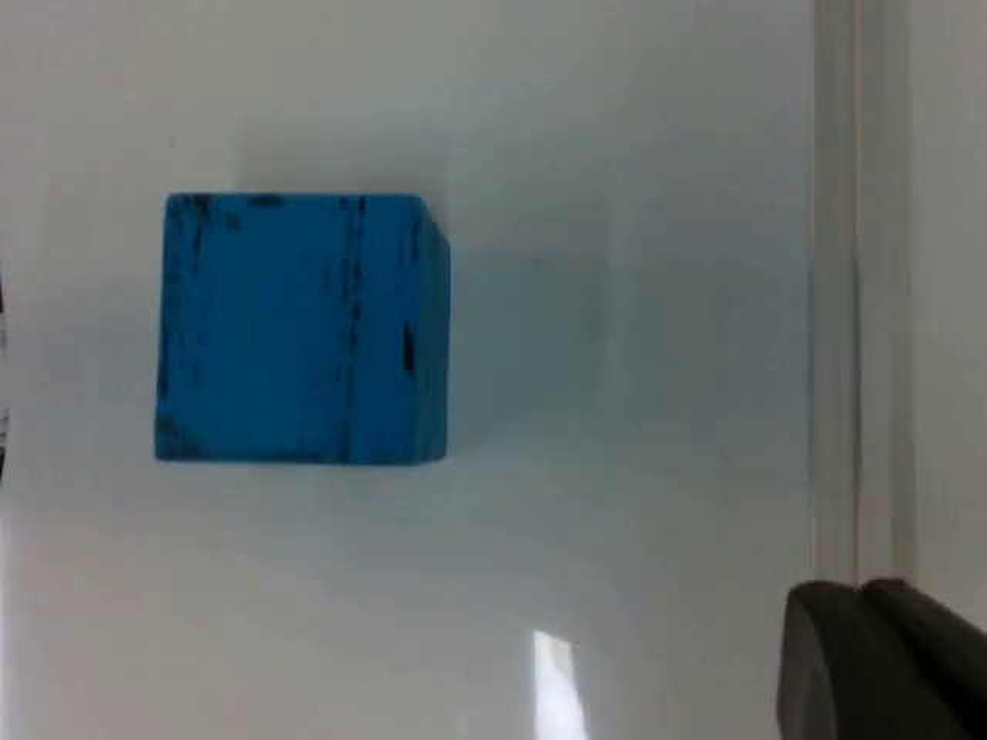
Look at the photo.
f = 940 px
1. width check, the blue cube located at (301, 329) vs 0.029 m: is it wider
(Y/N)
Y
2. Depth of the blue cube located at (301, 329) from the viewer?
175 mm
